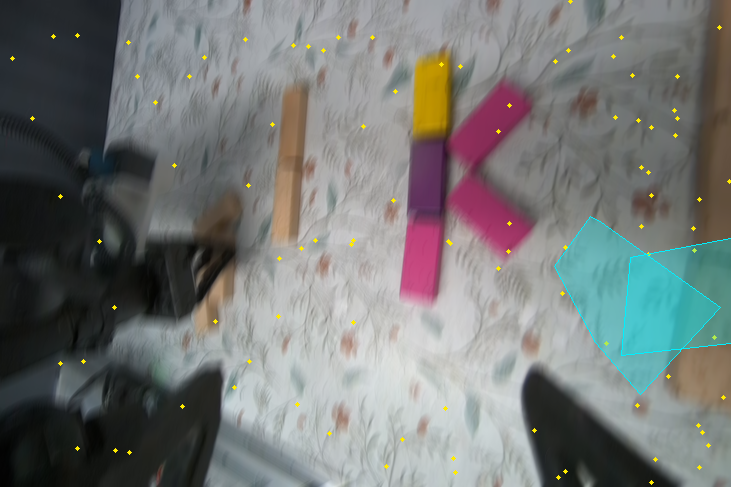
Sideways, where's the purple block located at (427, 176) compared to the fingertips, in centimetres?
Right 4 centimetres.
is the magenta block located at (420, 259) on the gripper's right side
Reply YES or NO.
YES.
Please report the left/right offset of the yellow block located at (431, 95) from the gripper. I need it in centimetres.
Right 5 centimetres.
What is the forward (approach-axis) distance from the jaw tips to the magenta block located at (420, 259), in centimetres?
14 centimetres.
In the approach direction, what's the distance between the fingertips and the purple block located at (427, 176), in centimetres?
17 centimetres.
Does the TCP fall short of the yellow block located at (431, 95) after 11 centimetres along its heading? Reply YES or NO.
YES.
